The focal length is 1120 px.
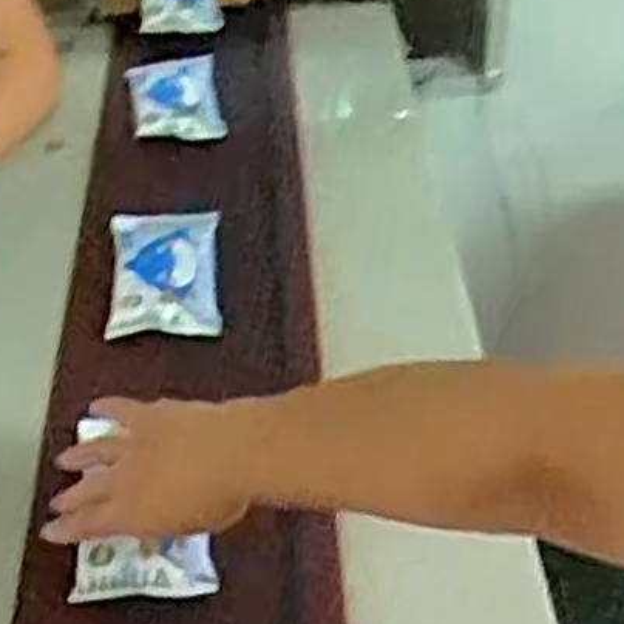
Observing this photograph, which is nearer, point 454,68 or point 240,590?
point 240,590

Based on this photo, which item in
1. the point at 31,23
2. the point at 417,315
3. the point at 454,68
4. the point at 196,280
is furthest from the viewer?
the point at 454,68

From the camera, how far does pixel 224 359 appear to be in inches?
45.02

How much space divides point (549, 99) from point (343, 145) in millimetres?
281

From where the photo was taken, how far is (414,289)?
1155 mm

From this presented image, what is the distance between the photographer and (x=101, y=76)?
3.568ft

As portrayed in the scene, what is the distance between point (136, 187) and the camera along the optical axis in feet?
3.487

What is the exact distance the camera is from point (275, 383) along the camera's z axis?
1.170 m

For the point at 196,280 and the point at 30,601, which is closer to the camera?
the point at 30,601

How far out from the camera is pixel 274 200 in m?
1.095

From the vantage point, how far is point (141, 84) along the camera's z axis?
3.410 ft

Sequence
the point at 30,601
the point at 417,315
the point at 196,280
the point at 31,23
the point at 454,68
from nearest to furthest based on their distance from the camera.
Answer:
the point at 30,601 → the point at 196,280 → the point at 31,23 → the point at 417,315 → the point at 454,68

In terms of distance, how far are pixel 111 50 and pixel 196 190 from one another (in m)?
0.168

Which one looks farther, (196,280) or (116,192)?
(116,192)

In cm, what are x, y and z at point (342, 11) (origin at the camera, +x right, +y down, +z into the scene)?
(3.3, -33.1, 121.5)

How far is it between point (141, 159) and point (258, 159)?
11.4cm

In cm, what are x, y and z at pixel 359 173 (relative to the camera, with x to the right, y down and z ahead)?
(6.2, -18.4, 148.0)

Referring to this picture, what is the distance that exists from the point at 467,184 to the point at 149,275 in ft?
2.359

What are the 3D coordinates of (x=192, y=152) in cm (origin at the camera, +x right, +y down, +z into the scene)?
(-11.3, -15.2, 104.5)

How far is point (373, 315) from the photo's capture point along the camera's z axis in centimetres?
115.2

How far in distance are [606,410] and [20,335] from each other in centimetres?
88.3

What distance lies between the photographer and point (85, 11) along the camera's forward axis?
1157 millimetres

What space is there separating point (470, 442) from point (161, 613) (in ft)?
0.985
